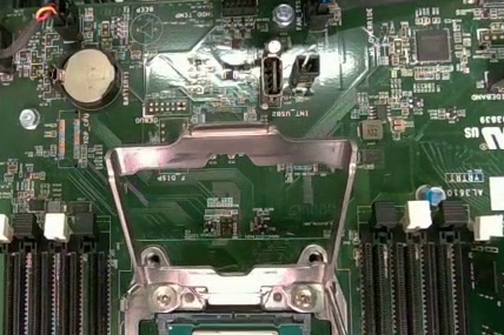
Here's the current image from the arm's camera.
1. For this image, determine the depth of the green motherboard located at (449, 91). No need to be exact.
6 inches
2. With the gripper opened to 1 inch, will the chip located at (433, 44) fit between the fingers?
yes
